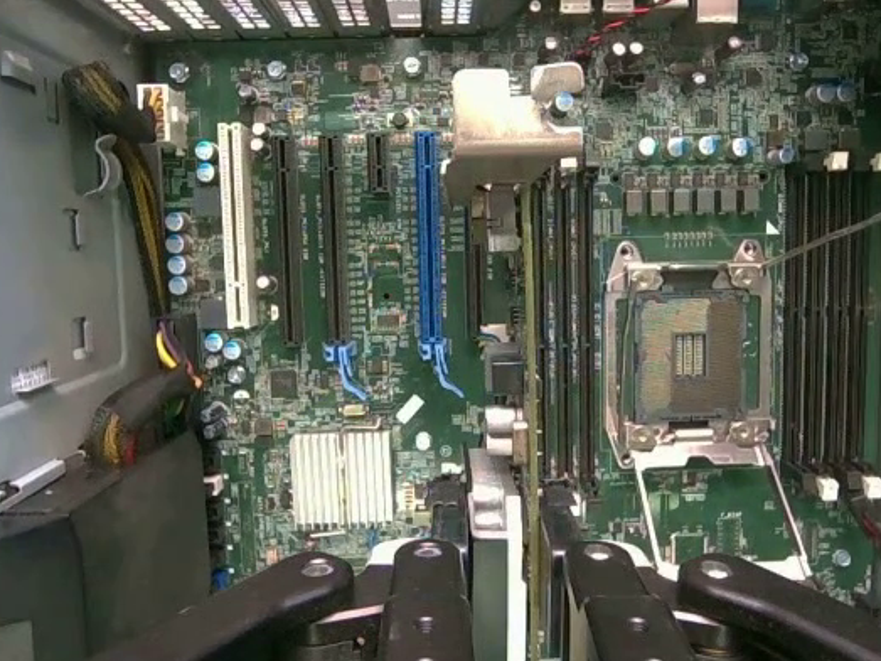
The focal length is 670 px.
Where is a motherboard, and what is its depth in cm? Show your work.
Location: (356, 297)
Endpoints: (170, 287), (880, 287)
Apparent size = 880 - 170 = 710 px
Physical size ≈ 31.5 cm
Depth = focal length · physical size / apparent size = 670 · 31.5 / 710 = 29.7 cm
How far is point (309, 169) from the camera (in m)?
0.29
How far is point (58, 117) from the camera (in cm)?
22.2
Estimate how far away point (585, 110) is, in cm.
28.9
